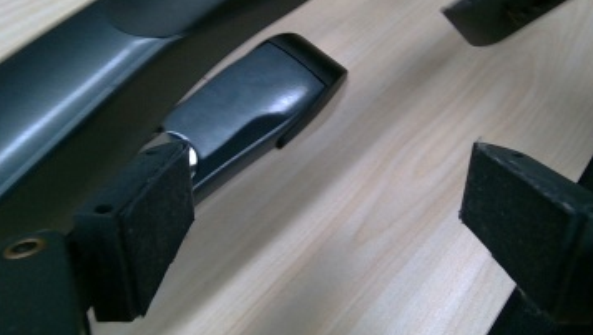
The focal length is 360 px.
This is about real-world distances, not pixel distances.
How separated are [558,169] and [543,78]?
0.066 metres

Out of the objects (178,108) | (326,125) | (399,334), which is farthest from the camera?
(326,125)

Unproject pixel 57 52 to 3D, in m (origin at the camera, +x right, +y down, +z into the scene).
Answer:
(-0.061, -0.029, 0.091)

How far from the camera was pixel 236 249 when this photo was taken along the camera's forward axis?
0.518 feet

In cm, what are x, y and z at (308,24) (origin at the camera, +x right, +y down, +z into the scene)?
(0.7, -9.0, 22.4)

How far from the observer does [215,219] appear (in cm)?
16.3

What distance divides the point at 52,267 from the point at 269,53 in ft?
0.492

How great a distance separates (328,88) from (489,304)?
0.124m

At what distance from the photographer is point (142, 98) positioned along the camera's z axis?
0.325 feet

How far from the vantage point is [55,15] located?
0.211 m

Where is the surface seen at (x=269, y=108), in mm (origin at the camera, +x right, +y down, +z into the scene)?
(-13, -28, 173)

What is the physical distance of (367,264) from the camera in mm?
159

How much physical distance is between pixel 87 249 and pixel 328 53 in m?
0.178

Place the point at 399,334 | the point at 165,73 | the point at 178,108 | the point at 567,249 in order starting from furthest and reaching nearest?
1. the point at 178,108
2. the point at 399,334
3. the point at 165,73
4. the point at 567,249

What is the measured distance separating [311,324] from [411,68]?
0.504ft

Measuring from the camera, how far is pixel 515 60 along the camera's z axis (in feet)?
0.737

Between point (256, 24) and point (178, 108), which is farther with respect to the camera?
point (178, 108)

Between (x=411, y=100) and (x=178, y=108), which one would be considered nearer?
(x=178, y=108)

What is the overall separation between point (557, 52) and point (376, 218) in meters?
0.180

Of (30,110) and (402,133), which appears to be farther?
(402,133)

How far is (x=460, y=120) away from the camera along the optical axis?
0.199m

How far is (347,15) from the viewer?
230 millimetres

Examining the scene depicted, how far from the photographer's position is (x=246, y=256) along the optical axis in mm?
157
